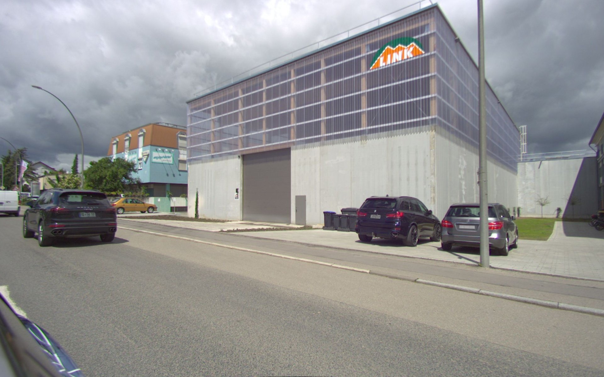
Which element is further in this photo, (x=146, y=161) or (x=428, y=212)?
(x=146, y=161)

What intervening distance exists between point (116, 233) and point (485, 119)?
33.2ft

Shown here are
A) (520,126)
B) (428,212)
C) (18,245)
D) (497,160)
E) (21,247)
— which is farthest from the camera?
(520,126)

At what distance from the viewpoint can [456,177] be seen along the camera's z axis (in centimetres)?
2073

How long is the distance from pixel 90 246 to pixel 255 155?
1965 centimetres

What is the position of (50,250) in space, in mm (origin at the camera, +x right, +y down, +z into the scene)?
(-6370, 1596, 8112)

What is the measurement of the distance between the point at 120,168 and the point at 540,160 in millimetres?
57250

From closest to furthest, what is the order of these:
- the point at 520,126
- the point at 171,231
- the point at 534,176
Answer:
the point at 171,231 < the point at 534,176 < the point at 520,126

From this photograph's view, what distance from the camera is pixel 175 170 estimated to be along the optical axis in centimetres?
4395

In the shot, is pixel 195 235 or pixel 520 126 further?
pixel 520 126

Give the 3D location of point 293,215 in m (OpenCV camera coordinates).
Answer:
(-0.26, 2.16, 24.41)

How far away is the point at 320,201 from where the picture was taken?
74.8 feet

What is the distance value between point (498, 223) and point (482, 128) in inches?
126

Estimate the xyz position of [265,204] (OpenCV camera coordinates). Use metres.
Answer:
(-2.71, 1.40, 26.97)

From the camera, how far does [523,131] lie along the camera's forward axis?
4933cm

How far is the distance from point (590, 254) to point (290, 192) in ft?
60.6

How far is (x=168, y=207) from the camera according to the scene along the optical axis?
43.1 m

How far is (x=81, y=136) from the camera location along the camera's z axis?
87.8ft

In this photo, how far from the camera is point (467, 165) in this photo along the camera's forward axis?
75.9ft

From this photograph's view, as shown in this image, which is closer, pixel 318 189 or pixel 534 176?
pixel 318 189

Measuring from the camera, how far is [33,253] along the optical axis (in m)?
7.76

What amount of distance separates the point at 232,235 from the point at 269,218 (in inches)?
564

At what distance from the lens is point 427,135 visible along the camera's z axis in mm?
18006
